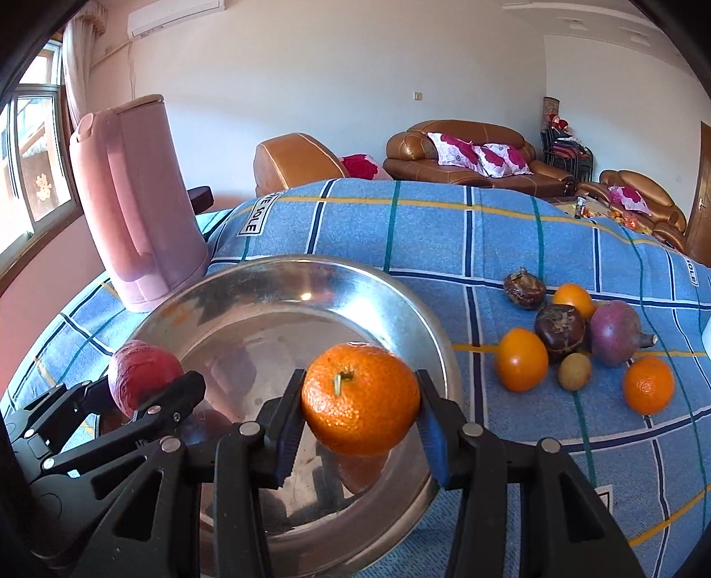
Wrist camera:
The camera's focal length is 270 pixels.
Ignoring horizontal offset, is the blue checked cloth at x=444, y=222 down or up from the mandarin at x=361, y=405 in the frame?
Up.
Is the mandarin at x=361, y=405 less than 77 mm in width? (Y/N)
Y.
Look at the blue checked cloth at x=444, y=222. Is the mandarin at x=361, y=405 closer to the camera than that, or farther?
Closer.
